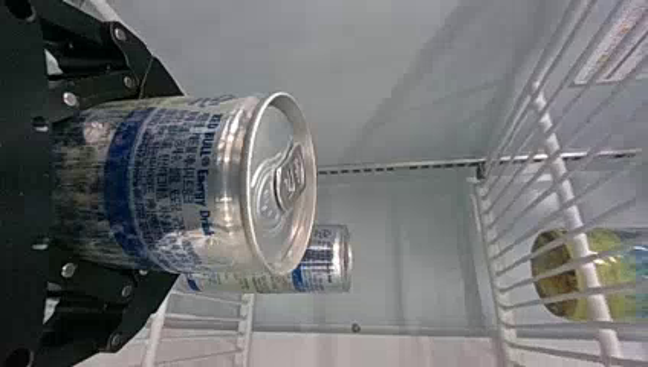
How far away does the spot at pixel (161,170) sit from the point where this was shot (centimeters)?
8 cm

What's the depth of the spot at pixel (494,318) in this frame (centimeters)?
37 cm

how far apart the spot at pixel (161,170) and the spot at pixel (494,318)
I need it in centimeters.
39 cm

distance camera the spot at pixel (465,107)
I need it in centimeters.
30 cm

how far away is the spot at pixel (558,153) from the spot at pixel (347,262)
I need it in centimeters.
16 cm

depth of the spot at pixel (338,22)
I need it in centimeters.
22 cm

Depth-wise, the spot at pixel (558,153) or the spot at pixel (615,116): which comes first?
the spot at pixel (558,153)

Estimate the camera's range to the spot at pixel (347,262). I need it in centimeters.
25 cm

